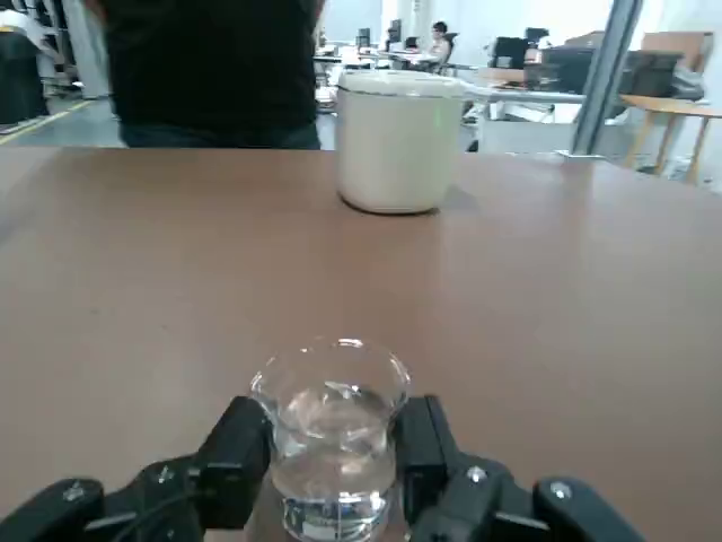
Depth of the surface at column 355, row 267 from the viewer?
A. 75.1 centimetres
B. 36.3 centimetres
B. 36.3 centimetres
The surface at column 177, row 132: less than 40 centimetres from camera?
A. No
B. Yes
A. No
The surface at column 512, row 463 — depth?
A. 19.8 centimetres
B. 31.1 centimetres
A. 19.8 centimetres
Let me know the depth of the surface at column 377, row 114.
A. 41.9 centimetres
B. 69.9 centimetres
A. 41.9 centimetres
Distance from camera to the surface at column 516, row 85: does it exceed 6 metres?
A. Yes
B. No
B. No
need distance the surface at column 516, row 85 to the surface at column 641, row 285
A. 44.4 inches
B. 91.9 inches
B. 91.9 inches
